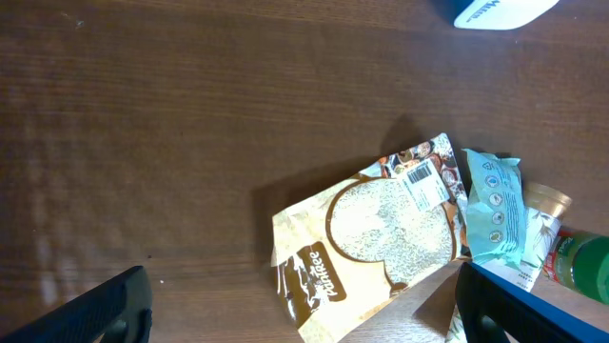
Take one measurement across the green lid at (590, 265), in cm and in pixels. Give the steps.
Actual span ≈ 5.4 cm
Edge pixels: (590, 241), (590, 296)
Span in the image = 296 - 241 = 55 px
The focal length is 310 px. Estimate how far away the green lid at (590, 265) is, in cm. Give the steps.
Distance from the camera = focal length * actual span / span in the image = 310 * 5.4 / 55 = 30.4 cm
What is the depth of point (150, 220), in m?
0.308
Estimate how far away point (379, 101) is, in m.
0.337
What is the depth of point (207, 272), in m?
0.319
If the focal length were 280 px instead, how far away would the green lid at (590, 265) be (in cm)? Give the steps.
Distance from the camera = focal length * actual span / span in the image = 280 * 5.4 / 55 = 27.5 cm
